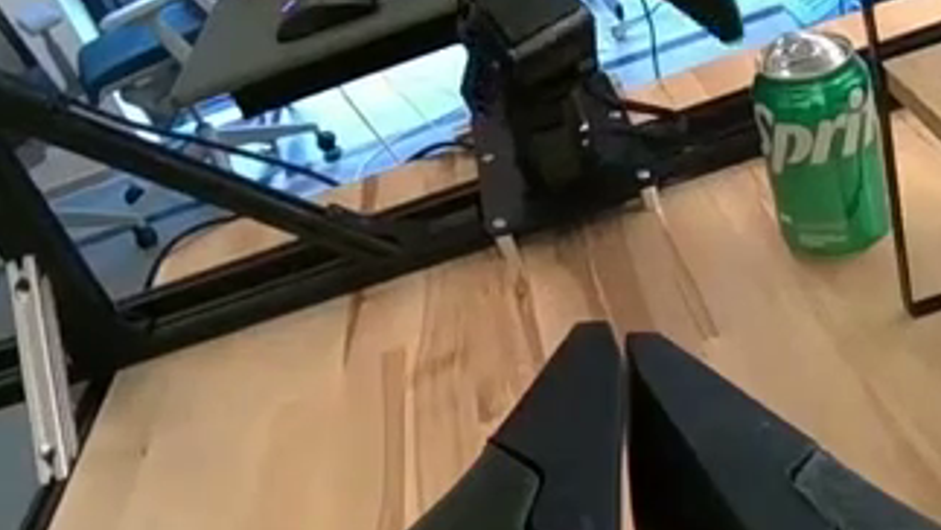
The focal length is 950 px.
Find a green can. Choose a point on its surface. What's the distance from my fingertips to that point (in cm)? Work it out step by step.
Where the fingertips would meet: pixel (643, 362), depth ≈ 10.9 cm
Green can: pixel (814, 109), depth ≈ 49.9 cm
Ahead = object depth - fingertip depth = 49.9 - 10.9 = 39.0 cm
Right of the fingertips ≈ 12.8 cm
Down from the fingertips ≈ -6.7 cm
Distance = √(ahead² + right² + down²) = √(39.0² + 12.8² + (-6.7)²) = 41.6 cm
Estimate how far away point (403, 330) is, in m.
0.631
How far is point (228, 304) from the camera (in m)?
0.702
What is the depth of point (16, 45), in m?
2.819
